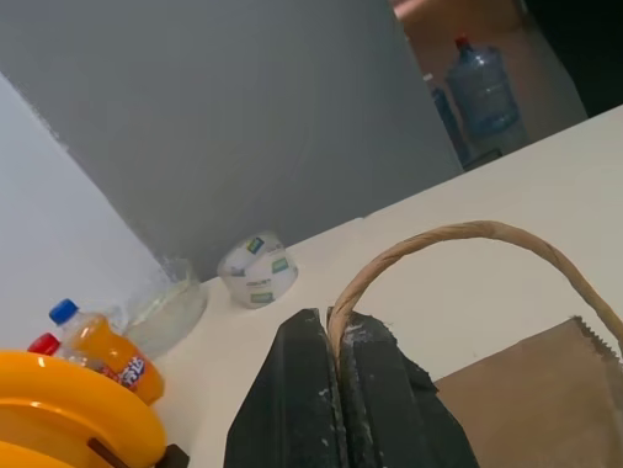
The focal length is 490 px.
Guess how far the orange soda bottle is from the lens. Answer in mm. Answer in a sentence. The orange soda bottle is at a depth of 520 millimeters.
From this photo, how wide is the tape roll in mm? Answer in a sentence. The width across the tape roll works out to 87 millimeters.
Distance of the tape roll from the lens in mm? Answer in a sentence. The distance between the lens and the tape roll is 591 millimeters.
